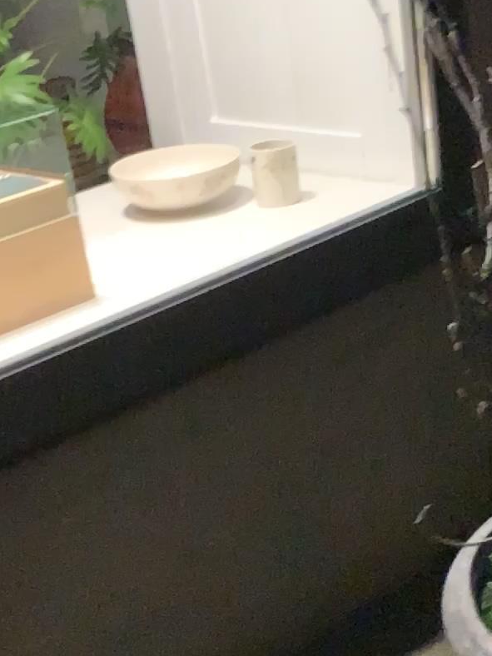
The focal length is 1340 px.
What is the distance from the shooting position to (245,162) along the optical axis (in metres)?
2.47

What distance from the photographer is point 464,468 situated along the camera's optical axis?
7.88 ft

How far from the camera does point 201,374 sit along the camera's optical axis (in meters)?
1.92

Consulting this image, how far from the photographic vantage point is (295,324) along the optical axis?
6.66 feet

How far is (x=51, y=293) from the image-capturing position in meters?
1.96

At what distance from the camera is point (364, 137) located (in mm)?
2436

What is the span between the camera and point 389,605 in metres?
2.30

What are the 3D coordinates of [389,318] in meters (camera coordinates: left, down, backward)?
(-0.23, -0.02, -2.19)

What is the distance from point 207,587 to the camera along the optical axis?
78.9 inches

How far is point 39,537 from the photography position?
1.77 meters

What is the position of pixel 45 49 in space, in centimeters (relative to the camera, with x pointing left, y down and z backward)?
(44, -61, -302)

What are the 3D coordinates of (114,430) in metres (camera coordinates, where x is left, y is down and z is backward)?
(0.18, 0.14, -1.83)
